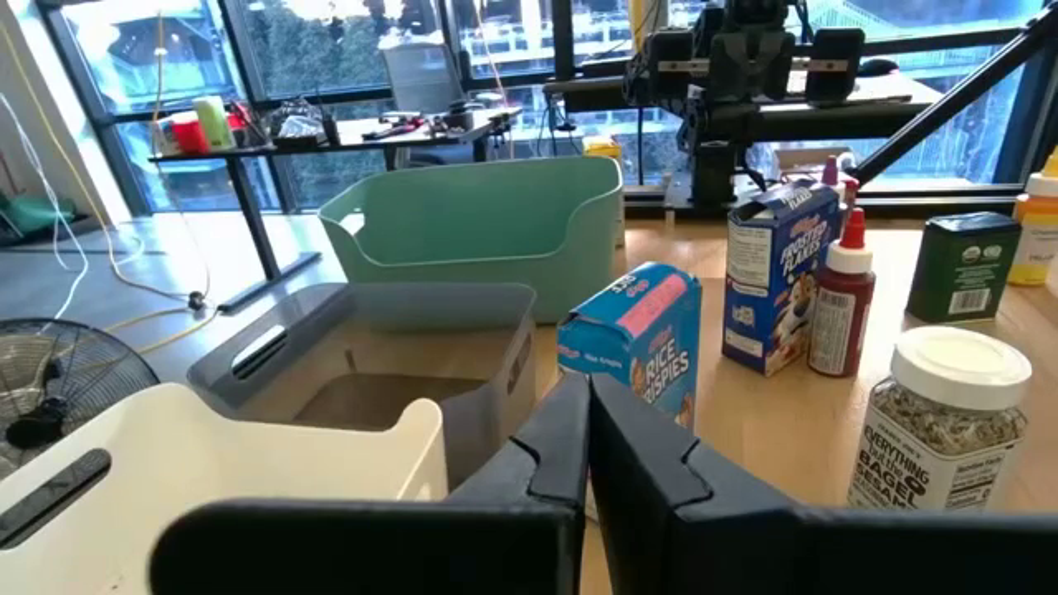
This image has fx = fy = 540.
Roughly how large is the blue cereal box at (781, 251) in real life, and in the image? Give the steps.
Actual size ≈ 13.5 cm
Edge pixels: (774, 373), (786, 185)
Size in the image = √((786 − 774)² + (373 − 185)²) = 188 px
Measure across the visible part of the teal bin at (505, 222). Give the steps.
Actual size ≈ 25.0 cm
Edge pixels: (329, 239), (612, 239)
Size in the image = 612 − 329 = 283 px
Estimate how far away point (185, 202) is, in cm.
382.2
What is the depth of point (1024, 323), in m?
0.422
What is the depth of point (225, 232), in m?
3.757
